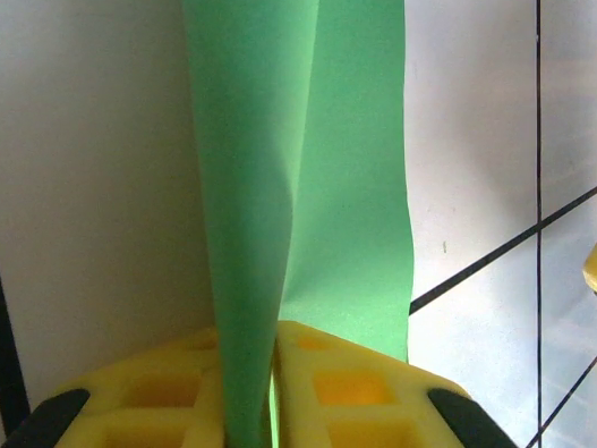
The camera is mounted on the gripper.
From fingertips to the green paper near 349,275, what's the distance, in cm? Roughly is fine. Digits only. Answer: 3
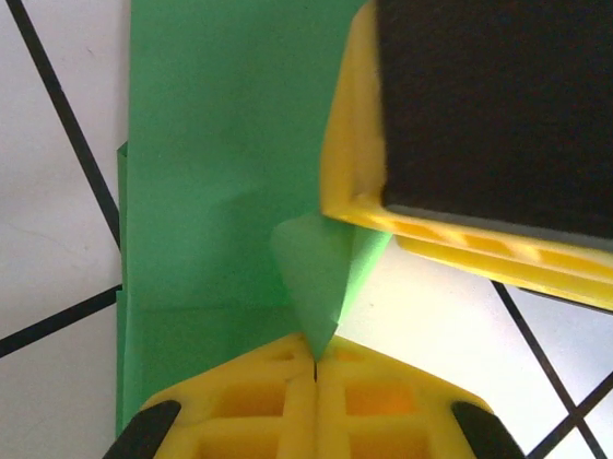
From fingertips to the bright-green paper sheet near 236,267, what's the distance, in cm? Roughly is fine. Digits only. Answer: 4
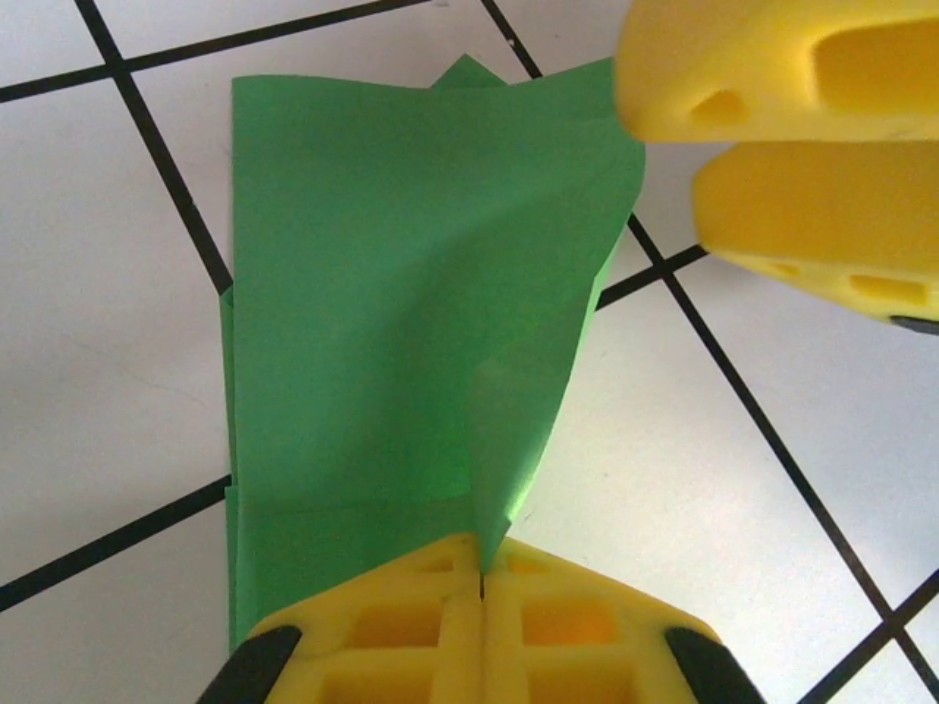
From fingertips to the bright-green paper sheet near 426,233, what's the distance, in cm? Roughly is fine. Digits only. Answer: 8
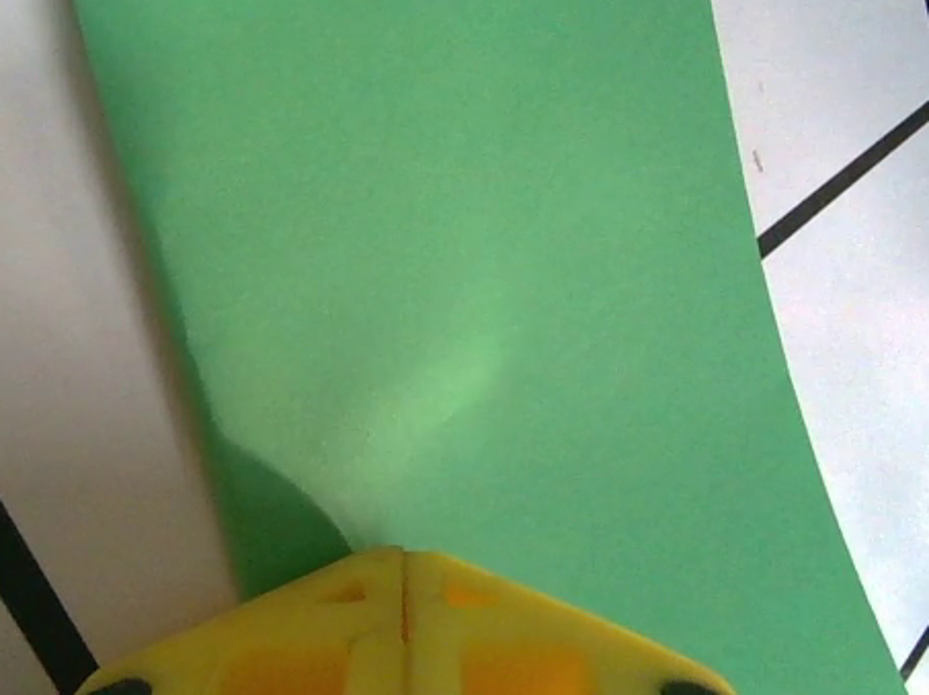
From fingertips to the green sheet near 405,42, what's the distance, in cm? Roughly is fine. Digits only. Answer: 7
